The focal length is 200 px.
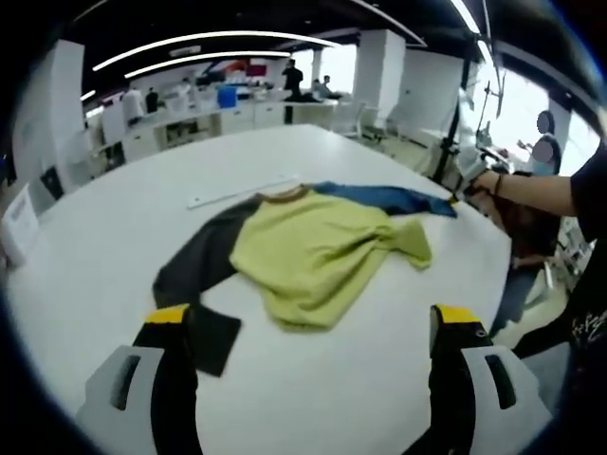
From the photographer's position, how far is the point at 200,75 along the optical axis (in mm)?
3737

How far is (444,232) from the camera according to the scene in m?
0.398

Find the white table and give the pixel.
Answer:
(114, 237)

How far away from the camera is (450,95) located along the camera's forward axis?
2794mm

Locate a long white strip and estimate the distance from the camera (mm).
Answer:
[242, 191], 462 mm

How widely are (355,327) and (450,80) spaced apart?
485.9 cm

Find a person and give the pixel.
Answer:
[556, 218]

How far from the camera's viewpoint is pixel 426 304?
0.256m

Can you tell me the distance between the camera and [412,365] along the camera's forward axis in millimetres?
184

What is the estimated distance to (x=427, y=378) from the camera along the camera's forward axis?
0.542 ft

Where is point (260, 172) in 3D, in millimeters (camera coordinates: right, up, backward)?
(-145, 148, -552)

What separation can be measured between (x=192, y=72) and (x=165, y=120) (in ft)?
13.444

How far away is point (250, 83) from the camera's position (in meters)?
4.153

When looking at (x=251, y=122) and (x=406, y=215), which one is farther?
(x=251, y=122)

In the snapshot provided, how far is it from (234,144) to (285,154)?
0.256 meters

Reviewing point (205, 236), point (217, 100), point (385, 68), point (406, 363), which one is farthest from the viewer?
point (385, 68)

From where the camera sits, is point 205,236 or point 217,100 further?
point 217,100

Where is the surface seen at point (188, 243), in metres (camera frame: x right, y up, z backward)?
(-0.224, -0.035, -0.319)

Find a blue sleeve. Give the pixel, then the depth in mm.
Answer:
(379, 197), 482 mm

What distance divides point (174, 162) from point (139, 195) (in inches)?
9.03

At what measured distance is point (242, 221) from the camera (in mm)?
369

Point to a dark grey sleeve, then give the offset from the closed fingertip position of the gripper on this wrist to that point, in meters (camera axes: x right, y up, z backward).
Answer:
[195,280], offset (-0.168, -0.033, -0.131)
